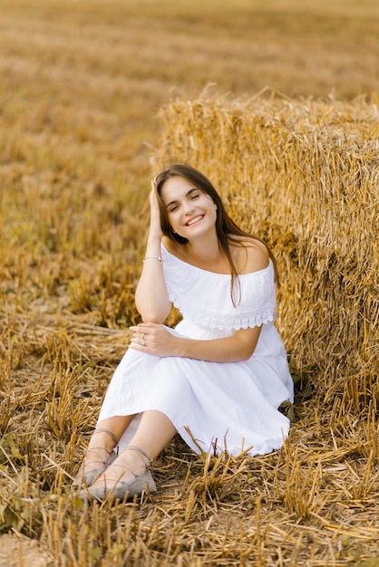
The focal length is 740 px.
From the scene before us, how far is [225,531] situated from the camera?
2.61 m

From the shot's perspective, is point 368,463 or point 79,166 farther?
point 79,166

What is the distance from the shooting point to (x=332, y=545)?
252 cm

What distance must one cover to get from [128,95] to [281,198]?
30.4 ft

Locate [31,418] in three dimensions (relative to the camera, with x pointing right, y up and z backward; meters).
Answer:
(-0.74, -0.63, -3.42)

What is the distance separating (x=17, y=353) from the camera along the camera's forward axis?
4070mm

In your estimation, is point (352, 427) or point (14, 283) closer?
point (352, 427)

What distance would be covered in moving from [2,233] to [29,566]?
4.04 metres

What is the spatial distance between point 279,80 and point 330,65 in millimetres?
1865

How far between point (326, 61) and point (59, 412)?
44.6ft

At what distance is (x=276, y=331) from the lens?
3.54 m

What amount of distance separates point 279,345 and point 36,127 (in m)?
7.75

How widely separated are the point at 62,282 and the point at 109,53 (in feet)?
38.7

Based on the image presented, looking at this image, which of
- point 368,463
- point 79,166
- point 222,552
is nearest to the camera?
point 222,552

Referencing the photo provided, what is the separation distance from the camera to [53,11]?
882 inches

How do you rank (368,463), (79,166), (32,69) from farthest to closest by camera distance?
1. (32,69)
2. (79,166)
3. (368,463)

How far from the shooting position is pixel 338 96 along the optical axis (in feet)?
39.6

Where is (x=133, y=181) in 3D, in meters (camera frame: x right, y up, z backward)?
(-0.59, 1.08, -7.81)

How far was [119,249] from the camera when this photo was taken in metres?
5.69

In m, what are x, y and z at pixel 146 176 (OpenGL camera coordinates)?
(-0.48, 1.19, -8.15)

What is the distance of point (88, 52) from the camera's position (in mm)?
16062

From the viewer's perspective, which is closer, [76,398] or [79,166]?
[76,398]

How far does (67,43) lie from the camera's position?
55.4 ft
